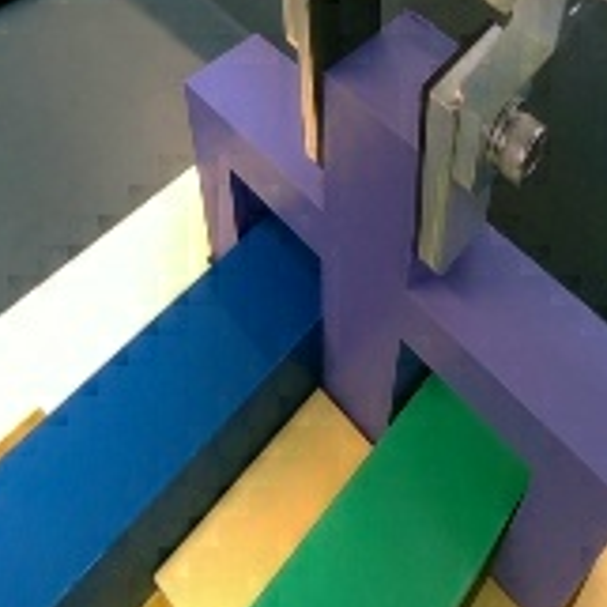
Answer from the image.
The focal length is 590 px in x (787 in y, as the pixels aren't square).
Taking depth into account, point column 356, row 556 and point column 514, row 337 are 58mm apart.
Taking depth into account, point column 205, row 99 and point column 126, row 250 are 74mm apart.
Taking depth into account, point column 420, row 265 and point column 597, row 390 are 46mm apart.
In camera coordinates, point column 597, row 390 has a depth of 127mm.
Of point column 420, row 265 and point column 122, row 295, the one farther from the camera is point column 122, row 295.
